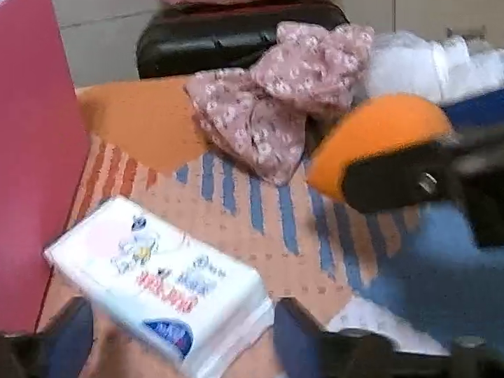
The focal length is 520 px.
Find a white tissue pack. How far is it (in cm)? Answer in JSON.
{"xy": [170, 290], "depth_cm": 17.9}
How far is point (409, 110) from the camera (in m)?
0.16
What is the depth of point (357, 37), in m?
0.24
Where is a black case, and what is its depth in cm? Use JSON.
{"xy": [185, 40], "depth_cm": 79.4}
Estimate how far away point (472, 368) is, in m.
0.08
